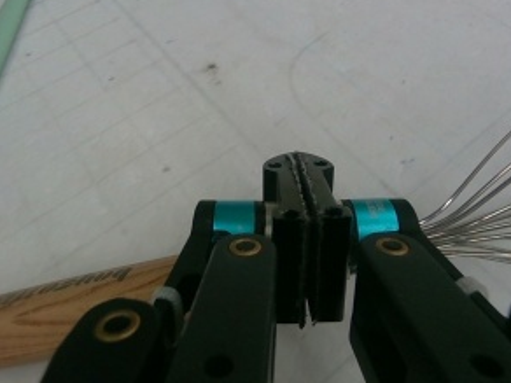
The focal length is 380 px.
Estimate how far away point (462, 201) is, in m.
0.13
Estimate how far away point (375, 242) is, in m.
0.07
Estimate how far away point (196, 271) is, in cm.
7.3
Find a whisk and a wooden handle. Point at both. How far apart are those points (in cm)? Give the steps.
Whisk: pixel (485, 224), depth ≈ 12.2 cm
Wooden handle: pixel (0, 331), depth ≈ 10.7 cm
Offset in the image plane ≈ 14.9 cm
Depth offset = 12.2 - 10.7 = 1.5 cm
Straight-line distance = √(offset in the image plane² + depth offset²) = √(14.9² + 1.5²) = 15.0 cm
